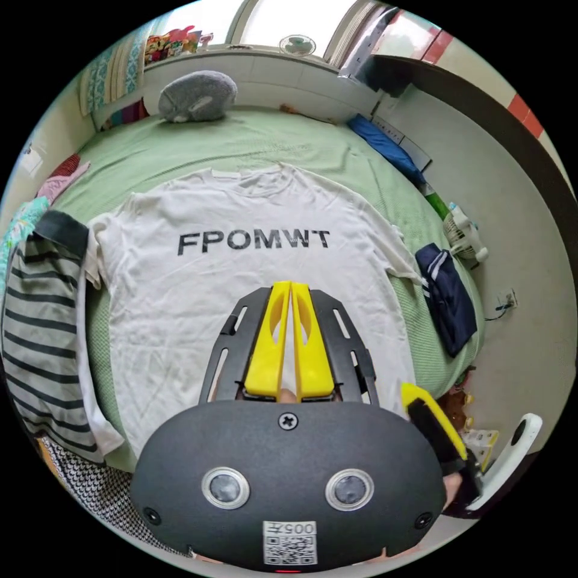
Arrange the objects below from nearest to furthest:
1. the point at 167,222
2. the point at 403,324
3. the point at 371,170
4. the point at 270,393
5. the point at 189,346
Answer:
the point at 270,393 → the point at 189,346 → the point at 167,222 → the point at 403,324 → the point at 371,170

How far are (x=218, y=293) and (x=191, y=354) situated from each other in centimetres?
10.3

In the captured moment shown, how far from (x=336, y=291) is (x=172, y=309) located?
0.913 ft

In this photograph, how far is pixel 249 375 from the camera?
0.220 ft

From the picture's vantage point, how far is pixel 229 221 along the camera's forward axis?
297mm

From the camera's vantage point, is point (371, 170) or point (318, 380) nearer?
point (318, 380)

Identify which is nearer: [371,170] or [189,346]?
[189,346]

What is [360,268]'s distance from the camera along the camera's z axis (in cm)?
32.6

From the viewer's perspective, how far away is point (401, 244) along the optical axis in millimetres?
371

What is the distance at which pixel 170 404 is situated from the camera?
18.0cm

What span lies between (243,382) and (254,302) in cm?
4.9

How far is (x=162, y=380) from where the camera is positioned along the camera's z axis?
0.624 feet

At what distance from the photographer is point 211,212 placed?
290mm

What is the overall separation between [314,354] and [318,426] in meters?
0.035

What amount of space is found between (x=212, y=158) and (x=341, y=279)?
0.507 metres

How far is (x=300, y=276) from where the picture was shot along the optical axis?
0.292 metres

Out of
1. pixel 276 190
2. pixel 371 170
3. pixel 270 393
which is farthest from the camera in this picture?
pixel 371 170

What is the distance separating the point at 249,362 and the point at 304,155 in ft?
2.276

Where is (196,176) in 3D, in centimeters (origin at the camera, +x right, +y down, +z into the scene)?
(-23.4, -29.0, 31.6)

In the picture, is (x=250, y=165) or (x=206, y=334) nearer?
(x=206, y=334)

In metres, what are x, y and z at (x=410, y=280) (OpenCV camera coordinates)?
(0.301, -0.036, 0.367)

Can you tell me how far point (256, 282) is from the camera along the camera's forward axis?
0.273 meters

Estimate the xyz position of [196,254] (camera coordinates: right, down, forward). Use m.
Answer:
(-0.167, -0.071, 0.265)
